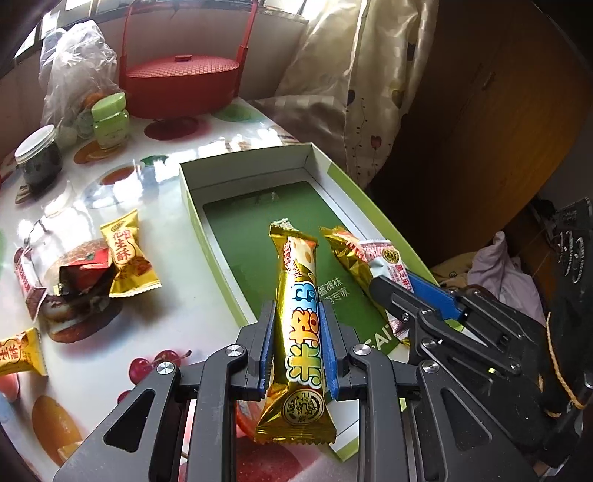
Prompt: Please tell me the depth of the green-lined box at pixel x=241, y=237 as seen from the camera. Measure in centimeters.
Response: 19 centimeters.

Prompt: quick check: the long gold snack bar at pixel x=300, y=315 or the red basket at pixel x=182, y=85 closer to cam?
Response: The long gold snack bar.

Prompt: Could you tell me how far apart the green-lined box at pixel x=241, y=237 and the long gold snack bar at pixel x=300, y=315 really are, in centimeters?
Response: 10 centimeters.

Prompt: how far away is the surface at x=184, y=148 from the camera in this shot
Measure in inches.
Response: 9 inches.

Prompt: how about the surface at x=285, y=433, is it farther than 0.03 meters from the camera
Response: Yes.

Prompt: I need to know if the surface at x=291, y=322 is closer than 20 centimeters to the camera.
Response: Yes.

